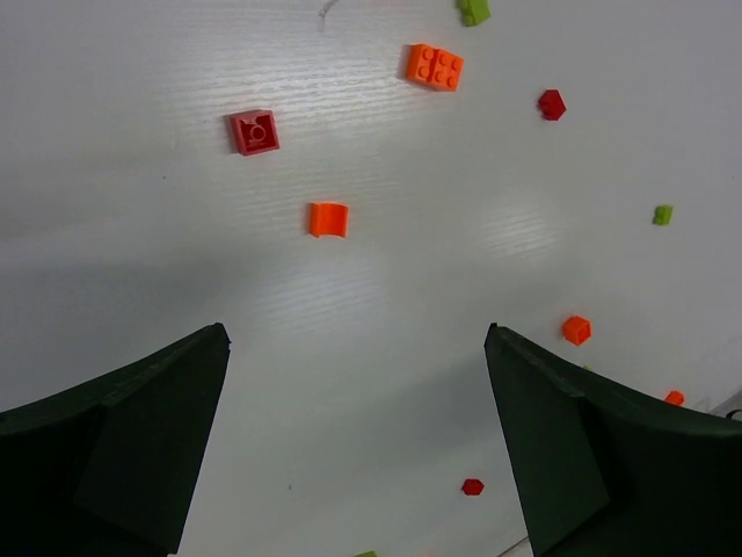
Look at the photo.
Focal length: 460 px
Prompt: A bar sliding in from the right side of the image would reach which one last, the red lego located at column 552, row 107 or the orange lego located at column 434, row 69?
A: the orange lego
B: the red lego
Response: A: the orange lego

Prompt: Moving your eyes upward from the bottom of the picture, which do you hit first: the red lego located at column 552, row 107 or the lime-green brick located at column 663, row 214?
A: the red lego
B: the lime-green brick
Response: B: the lime-green brick

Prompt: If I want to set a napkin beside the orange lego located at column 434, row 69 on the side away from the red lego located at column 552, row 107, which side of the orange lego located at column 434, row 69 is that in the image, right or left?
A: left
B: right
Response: A: left

